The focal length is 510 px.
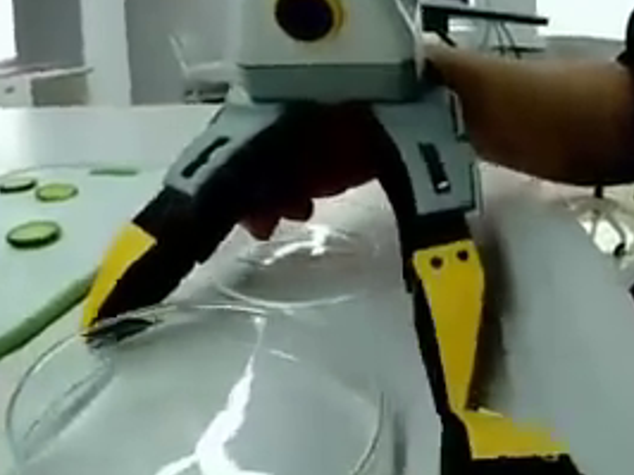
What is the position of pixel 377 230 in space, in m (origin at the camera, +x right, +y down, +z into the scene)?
(0.037, -0.004, 0.304)

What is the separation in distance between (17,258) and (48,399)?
118 mm

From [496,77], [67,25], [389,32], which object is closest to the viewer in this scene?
[389,32]

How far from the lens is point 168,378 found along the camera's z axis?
16.9 centimetres

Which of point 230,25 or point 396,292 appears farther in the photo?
point 230,25

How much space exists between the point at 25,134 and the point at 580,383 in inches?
28.80

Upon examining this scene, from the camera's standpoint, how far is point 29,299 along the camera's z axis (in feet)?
0.64

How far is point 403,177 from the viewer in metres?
0.18

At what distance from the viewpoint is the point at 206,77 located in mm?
2368

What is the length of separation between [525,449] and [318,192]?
167mm

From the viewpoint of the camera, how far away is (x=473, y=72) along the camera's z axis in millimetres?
283

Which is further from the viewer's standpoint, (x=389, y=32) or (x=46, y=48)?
(x=46, y=48)

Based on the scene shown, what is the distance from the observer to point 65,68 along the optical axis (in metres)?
3.69

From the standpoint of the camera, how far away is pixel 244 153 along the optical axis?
0.679ft

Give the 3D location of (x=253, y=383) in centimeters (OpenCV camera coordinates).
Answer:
(-2.0, 5.1, 17.0)

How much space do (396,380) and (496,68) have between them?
208 mm

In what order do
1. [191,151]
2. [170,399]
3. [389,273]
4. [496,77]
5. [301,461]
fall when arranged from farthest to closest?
[496,77]
[389,273]
[191,151]
[170,399]
[301,461]

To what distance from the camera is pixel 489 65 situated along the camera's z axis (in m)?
0.29

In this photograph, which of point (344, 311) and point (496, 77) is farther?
point (496, 77)

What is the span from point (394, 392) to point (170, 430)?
74 mm

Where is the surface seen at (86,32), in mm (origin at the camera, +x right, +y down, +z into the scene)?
(-1971, -1786, 3812)

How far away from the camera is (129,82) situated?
4.91m
